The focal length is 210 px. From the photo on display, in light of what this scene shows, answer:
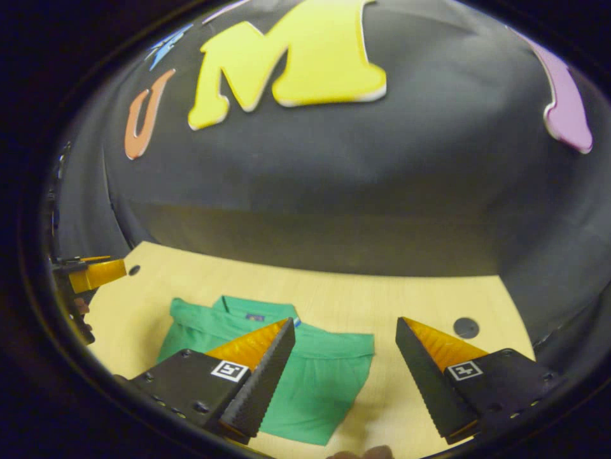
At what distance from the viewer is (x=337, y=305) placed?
33.5 cm

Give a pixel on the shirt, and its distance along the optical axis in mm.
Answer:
[318, 375], 215 mm

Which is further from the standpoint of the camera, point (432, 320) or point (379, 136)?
point (432, 320)

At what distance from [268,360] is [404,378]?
24.3 centimetres

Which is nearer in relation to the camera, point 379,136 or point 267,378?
point 267,378

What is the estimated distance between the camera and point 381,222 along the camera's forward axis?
0.279 m

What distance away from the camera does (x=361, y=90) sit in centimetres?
17.5

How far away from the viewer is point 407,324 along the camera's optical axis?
0.112 metres

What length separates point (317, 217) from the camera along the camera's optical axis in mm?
304

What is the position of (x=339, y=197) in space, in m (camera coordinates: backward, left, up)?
(-0.268, -0.045, 0.048)

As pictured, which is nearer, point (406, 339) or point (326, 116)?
point (406, 339)

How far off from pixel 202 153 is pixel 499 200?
0.478 meters

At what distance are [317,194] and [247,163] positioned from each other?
117 mm

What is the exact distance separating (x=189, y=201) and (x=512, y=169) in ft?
1.821

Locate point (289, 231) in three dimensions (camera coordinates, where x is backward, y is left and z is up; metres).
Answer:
(-0.342, 0.026, -0.003)

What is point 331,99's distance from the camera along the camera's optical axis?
19.3 cm

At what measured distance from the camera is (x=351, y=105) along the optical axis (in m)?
0.191

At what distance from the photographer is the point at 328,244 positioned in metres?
0.344
